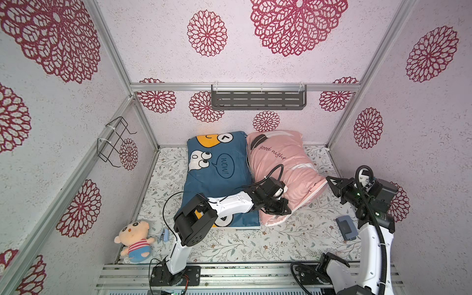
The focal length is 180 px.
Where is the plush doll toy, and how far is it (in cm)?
(134, 235), 78.0 cm
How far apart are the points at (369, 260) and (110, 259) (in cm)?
98.9
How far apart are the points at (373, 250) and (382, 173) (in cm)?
54.9
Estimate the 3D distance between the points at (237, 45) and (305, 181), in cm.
67.5
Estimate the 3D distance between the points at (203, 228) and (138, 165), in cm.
75.7
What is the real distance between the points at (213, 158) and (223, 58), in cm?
51.8
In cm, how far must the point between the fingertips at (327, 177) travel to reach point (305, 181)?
9.1
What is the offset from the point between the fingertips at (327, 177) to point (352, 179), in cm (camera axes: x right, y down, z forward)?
3.7, 0.0, -10.3
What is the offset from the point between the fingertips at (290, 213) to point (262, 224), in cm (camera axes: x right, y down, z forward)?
-11.6, 7.1, 6.1
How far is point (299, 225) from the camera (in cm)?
89.6
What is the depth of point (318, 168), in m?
1.123
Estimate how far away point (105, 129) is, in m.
0.787
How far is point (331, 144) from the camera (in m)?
1.248
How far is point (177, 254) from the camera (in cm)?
56.7
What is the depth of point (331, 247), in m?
0.833
